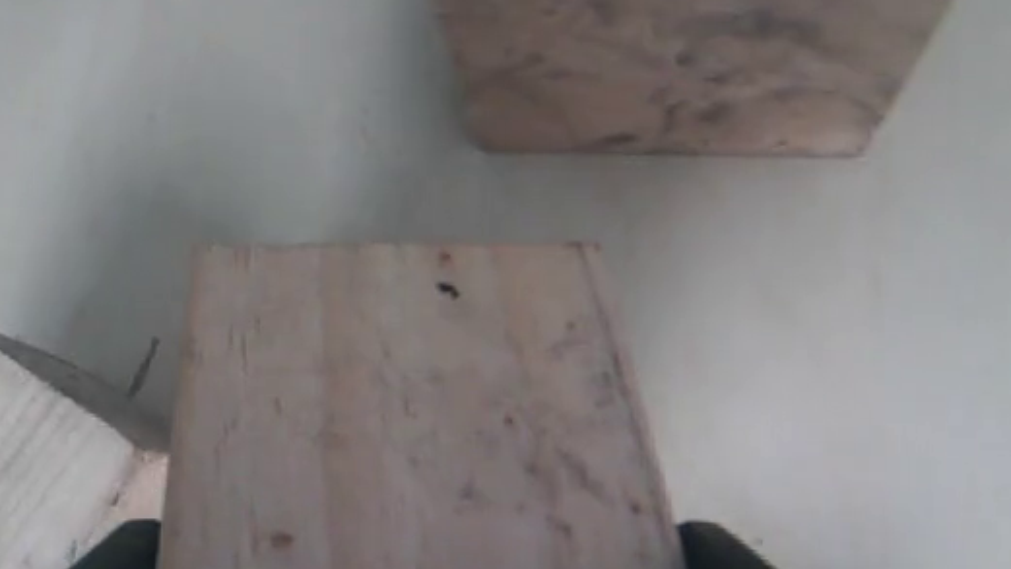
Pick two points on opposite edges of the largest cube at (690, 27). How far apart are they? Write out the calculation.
Real span ≈ 7.7 cm
Endpoints: (441, 27), (938, 27)
Span in the image = 938 − 441 = 497 px
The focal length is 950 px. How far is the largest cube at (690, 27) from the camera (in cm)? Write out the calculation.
Distance = focal length × real span / span in the image = 950 × 7.7 / 497 = 14.7 cm
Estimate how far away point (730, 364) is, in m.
0.19
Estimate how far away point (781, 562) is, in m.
0.18
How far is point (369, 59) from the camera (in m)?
0.22
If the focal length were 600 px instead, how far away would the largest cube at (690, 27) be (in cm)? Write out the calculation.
Distance = focal length × real span / span in the image = 600 × 7.7 / 497 = 9.3 cm
